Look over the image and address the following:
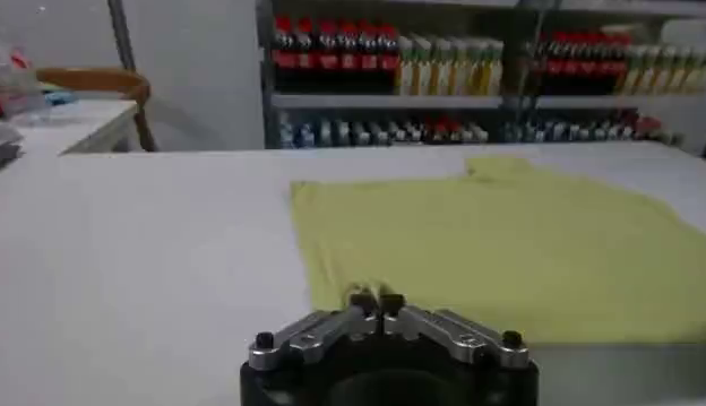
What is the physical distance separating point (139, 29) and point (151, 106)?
1.120 feet

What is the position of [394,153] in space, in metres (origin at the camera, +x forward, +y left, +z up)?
(0.688, -0.076, 0.091)

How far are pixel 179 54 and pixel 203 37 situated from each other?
5.46 inches

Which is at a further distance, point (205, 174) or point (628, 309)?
point (205, 174)

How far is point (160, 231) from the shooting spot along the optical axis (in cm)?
43.4

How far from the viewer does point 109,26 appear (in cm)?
164.0

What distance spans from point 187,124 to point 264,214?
1.629m

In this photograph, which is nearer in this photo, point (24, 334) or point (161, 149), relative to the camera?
point (24, 334)

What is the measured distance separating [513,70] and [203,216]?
1.346 metres

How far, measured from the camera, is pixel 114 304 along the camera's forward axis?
0.328 meters

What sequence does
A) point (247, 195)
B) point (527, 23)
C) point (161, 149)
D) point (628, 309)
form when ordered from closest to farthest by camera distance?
1. point (628, 309)
2. point (247, 195)
3. point (527, 23)
4. point (161, 149)

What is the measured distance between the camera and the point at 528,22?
1.320m

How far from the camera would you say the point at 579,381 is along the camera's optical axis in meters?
0.277

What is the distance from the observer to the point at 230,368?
0.275 m

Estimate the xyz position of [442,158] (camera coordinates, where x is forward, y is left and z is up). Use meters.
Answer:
(0.672, -0.162, 0.079)

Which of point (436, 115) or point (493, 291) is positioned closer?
point (493, 291)

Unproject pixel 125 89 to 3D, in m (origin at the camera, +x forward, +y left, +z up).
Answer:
(1.476, 0.902, 0.447)

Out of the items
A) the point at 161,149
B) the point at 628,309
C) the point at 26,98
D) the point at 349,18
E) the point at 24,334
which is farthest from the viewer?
the point at 161,149

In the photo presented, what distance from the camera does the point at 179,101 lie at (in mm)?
1824

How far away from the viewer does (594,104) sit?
1.554 metres

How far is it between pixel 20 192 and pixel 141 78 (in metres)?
1.107

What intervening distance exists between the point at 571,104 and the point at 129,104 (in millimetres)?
1587

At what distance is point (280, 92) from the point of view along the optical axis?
1371 millimetres
